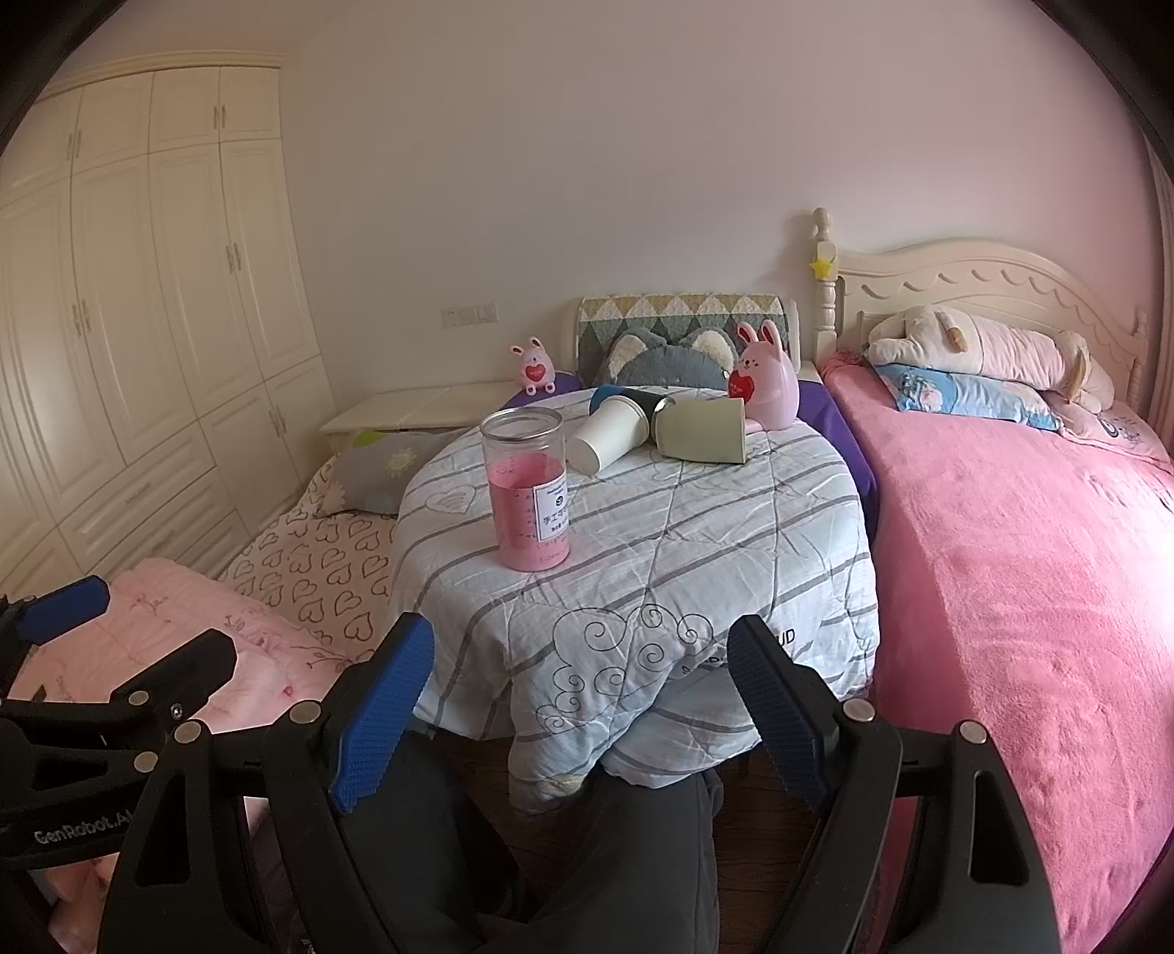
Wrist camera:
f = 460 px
lens-to-pink rabbit toy near <765, 373> distance - 54.8 cm.
measured depth of the dark blue cup near <623, 395> - 58.2 cm.
nearest pick (the pale green cup near <702, 432>, the round table near <660, 558>) - The round table.
depth to the white paper cup near <610, 432> - 52.6 cm.
d(the pink rabbit toy near <765, 373>, the white paper cup near <610, 432>) - 23.0 cm.
